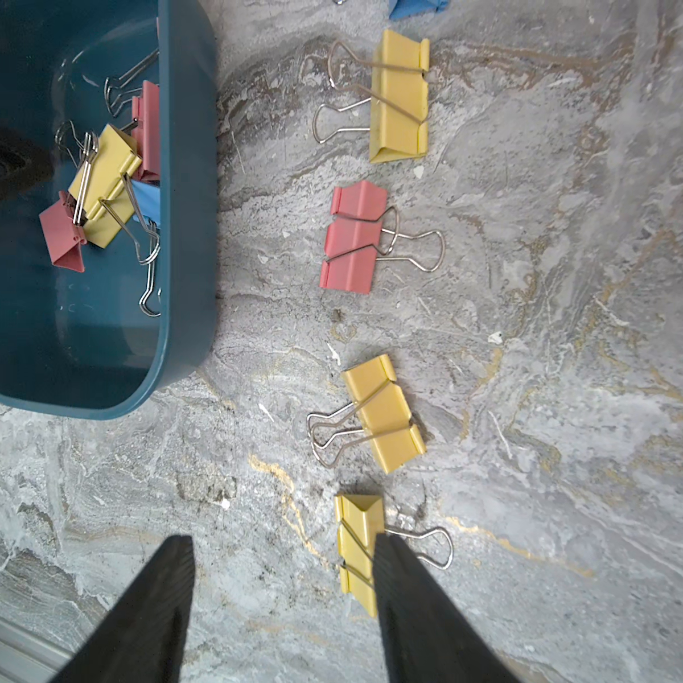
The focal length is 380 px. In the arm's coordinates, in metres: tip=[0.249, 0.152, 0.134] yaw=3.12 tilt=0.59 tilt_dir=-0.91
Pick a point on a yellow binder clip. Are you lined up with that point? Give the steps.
Yellow binder clip: at (378, 404)
Where the gripper would land: (369, 442)
Gap right in the image ≈ 0.004 m
Gap up in the image ≈ 0.017 m
Image right, in the arm's axes = (cos(yaw), sin(yaw)) = (cos(3.12), sin(3.12)) = (-1.000, 0.022)
Image up, in the arm's axes = (-sin(yaw), cos(yaw)) = (-0.022, -1.000)
Move = gap right × image right + gap up × image up = 0.004 × (-1.000, 0.022) + 0.017 × (-0.022, -1.000) = (-0.004, -0.017) m
Target = tip + move = (0.249, 0.152) + (-0.004, -0.017) = (0.245, 0.135) m
Length of the move = √((-0.004)² + (-0.017)²) = 0.017 m
Lined up (within 0.02 m)? 0.017 < 0.02, so yes
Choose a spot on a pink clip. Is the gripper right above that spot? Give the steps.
Pink clip: at (64, 235)
Where the gripper would land: (369, 442)
Gap right in the image ≈ -0.208 m
Gap up in the image ≈ 0.113 m
Image right, in the arm's axes = (cos(yaw), sin(yaw)) = (cos(3.12), sin(3.12)) = (-1.000, 0.022)
Image up, in the arm's axes = (-sin(yaw), cos(yaw)) = (-0.022, -1.000)
Move = gap right × image right + gap up × image up = -0.208 × (-1.000, 0.022) + 0.113 × (-0.022, -1.000) = (0.206, -0.118) m
Target = tip + move = (0.249, 0.152) + (0.206, -0.118) = (0.455, 0.034) m
Length of the move = √(0.206² + (-0.118)²) = 0.237 m
Lined up (within 0.02 m)? 0.237 ≥ 0.02, so no
